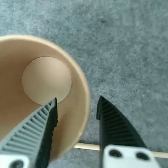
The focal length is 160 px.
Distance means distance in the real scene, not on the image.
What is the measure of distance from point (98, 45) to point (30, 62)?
0.077 meters

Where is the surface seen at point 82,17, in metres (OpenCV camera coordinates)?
(-0.001, -0.070, 0.167)

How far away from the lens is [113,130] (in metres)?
0.097

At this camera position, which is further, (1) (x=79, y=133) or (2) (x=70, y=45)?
(2) (x=70, y=45)

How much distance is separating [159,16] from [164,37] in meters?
0.022

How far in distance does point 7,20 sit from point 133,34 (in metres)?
0.137

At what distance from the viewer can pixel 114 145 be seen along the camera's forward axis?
0.085m

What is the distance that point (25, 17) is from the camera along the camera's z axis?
0.558 ft

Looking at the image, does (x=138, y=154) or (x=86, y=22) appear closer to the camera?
(x=138, y=154)

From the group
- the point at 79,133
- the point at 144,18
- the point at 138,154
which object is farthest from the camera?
the point at 144,18

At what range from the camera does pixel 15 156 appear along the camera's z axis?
0.073 m

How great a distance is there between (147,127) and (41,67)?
0.139 meters

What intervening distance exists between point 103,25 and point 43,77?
0.086 metres

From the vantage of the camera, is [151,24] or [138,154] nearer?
[138,154]

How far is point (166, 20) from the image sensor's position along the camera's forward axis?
0.552 ft

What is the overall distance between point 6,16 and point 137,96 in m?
0.171

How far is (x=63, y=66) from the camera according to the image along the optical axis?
176 mm

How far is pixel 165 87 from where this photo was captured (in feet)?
0.594

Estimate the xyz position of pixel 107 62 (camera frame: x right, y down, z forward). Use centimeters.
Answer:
(2.6, -2.3, 17.6)

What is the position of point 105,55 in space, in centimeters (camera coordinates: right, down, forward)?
(2.4, -3.1, 17.4)

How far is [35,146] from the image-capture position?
0.273 ft

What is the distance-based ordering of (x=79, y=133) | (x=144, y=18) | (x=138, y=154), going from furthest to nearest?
1. (x=144, y=18)
2. (x=79, y=133)
3. (x=138, y=154)

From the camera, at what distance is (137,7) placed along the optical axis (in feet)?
0.539
